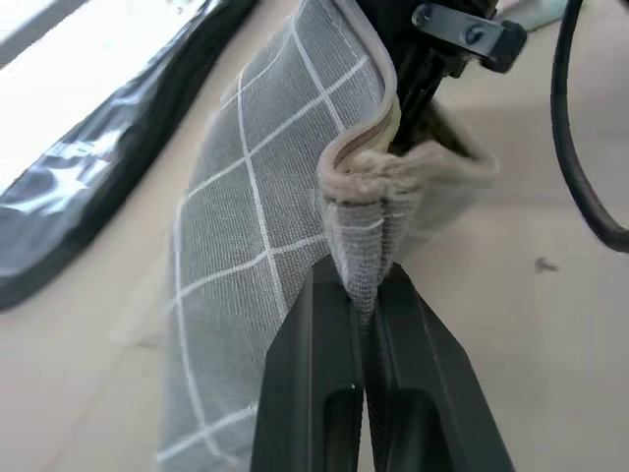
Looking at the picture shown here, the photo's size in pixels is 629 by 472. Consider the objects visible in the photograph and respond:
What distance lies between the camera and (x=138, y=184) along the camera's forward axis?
1.183 ft

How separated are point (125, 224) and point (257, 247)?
0.801ft

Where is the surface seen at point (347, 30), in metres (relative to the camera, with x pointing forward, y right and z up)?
(0.124, 0.010, 0.066)

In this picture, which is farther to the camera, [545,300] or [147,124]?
[147,124]

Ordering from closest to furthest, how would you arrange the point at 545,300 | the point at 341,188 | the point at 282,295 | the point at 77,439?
the point at 341,188 < the point at 282,295 < the point at 545,300 < the point at 77,439

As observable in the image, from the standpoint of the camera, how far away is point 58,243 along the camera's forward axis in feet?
1.067

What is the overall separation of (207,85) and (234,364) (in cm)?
38.3

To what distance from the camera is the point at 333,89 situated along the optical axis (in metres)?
0.124

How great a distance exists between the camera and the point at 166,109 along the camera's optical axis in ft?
1.287

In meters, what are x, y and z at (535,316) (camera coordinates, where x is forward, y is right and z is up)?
(0.138, 0.079, -0.029)

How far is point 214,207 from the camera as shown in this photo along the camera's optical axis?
0.149 metres

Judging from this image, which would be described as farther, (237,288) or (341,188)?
(237,288)

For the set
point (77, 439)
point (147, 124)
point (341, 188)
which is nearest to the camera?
point (341, 188)

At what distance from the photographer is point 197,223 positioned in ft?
0.505

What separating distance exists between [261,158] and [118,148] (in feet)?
0.902

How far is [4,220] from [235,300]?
1.301 feet

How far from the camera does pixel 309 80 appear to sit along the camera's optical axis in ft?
0.435

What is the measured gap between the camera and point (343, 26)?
0.411 ft

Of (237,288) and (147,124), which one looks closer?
(237,288)

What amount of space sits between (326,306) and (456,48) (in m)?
0.098

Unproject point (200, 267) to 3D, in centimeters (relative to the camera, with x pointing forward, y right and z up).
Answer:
(14.2, -4.2, -1.2)

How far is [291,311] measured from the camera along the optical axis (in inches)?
2.80

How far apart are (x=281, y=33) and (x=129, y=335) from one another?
19.3 cm
